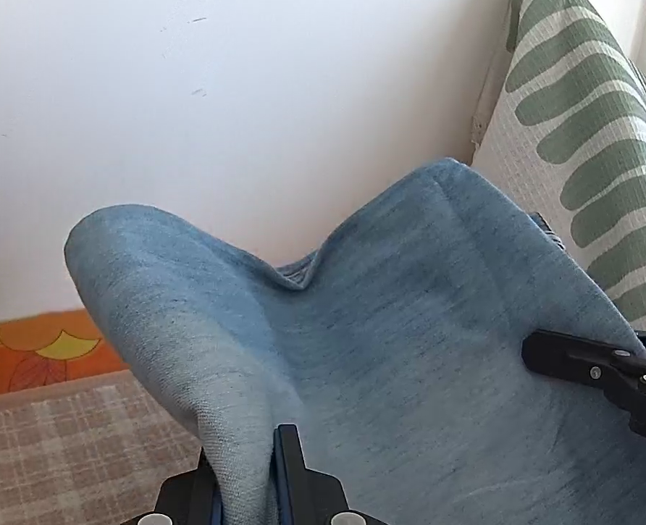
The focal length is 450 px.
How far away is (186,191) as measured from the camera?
341mm

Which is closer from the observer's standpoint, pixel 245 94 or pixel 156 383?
pixel 156 383

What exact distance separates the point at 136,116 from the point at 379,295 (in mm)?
208

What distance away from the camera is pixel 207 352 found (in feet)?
0.35

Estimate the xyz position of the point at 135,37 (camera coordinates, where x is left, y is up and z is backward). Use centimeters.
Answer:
(11.7, 15.5, -25.1)

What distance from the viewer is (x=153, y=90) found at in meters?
0.28

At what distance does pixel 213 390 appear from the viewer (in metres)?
0.10

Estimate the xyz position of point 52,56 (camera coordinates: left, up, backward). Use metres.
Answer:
(0.163, 0.138, -0.224)

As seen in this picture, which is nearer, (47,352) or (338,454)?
(338,454)

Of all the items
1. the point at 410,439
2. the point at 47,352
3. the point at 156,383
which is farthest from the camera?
the point at 47,352

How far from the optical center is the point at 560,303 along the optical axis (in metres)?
0.18

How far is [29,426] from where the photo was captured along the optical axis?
8.64 inches

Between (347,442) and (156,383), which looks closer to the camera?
(156,383)

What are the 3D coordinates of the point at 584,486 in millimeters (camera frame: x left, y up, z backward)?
(-121, -92, -155)

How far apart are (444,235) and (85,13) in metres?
0.25

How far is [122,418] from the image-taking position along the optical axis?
251 millimetres

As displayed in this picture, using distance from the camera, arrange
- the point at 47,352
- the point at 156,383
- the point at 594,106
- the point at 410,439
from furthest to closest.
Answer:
1. the point at 594,106
2. the point at 47,352
3. the point at 410,439
4. the point at 156,383

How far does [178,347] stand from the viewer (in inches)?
4.13

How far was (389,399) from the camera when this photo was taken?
18.4 cm

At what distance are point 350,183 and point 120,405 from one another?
0.979 ft

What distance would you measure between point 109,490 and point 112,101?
250mm

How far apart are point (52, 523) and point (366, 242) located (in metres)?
0.23

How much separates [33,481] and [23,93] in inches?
9.52
